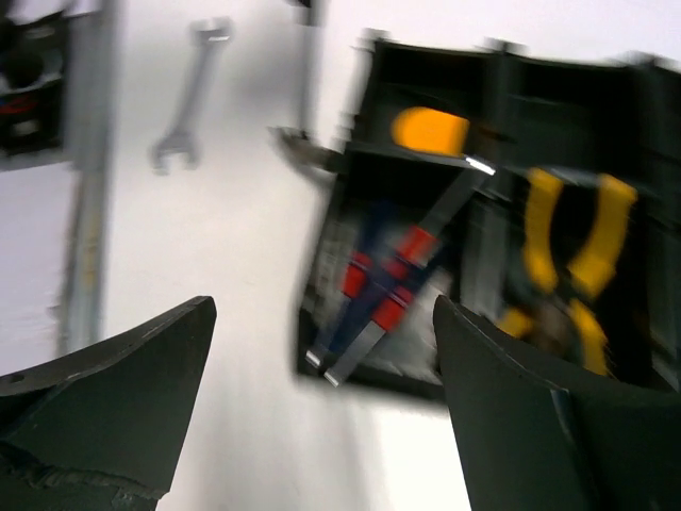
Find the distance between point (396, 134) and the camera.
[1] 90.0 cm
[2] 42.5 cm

2

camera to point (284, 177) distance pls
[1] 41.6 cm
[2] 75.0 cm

1

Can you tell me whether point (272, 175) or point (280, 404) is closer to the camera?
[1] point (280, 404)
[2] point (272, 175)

1

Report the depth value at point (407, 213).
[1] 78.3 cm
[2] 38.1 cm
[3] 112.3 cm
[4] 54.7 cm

2

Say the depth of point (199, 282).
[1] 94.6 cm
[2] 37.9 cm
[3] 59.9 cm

2

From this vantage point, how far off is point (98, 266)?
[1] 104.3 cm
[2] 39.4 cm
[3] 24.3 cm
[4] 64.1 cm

2

